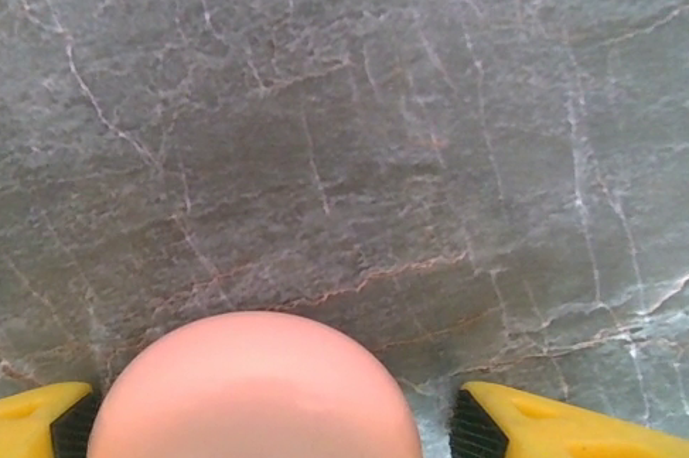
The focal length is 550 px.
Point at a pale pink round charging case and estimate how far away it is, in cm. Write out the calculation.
Location: (256, 429)
Opposite edges: (94, 427), (416, 427)
Size in pixels = 416 - 94 = 322 px
True size ≈ 4.5 cm
Distance from the camera = focal length * true size / size in pixels = 550 * 4.5 / 322 = 7.7 cm
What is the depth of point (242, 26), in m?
0.074
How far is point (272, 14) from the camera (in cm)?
7.3
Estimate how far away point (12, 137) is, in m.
0.079
